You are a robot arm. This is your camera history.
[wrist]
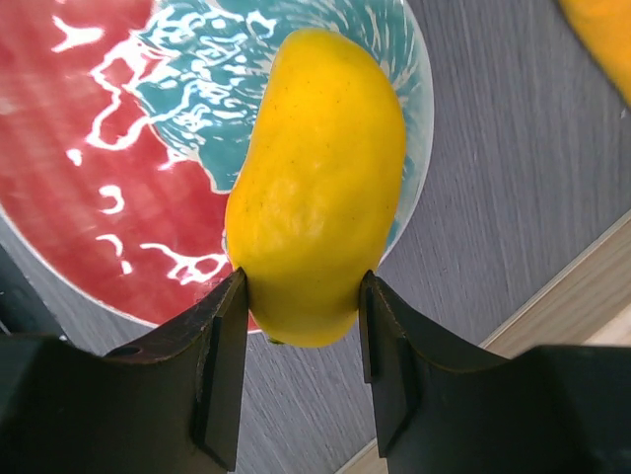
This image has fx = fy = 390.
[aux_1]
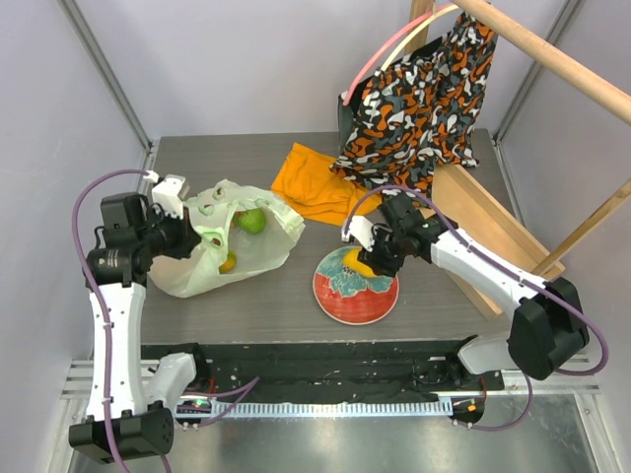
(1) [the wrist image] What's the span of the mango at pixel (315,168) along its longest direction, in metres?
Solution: 0.11 metres
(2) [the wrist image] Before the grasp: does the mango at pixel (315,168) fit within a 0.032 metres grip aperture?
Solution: no
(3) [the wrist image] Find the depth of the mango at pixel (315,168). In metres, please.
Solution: 0.12 metres
